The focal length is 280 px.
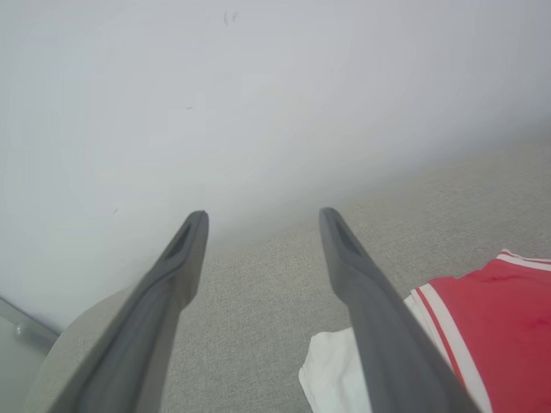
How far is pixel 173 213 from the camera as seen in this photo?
55.4cm

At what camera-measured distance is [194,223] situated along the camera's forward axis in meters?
0.095

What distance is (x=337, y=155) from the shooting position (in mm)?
511

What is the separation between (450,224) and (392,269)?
0.094 metres

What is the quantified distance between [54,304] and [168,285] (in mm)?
788

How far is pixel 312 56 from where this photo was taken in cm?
41.4

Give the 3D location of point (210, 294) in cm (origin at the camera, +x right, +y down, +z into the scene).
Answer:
(-8.1, 11.0, 35.3)

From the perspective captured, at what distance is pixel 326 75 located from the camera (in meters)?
0.431

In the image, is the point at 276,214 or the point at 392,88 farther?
the point at 276,214

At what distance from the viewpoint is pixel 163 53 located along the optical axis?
1.297ft

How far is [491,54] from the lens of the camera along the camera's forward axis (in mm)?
432

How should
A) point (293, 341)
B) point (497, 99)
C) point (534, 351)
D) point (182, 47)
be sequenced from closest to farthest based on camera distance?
point (534, 351), point (293, 341), point (182, 47), point (497, 99)

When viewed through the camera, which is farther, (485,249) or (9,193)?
(9,193)

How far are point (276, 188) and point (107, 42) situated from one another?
0.348 meters

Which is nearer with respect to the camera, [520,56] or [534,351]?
[534,351]

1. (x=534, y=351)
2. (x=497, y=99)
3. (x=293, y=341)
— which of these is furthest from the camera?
(x=497, y=99)

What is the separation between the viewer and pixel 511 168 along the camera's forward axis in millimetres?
368

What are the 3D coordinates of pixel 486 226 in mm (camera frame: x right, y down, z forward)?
(230, 22, 301)

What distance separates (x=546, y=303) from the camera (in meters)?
0.217

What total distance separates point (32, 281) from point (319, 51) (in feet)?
2.459

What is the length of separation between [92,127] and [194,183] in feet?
0.605

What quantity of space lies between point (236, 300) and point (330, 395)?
0.146 metres

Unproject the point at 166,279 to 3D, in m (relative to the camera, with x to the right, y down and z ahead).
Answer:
(-0.029, 0.020, 0.076)
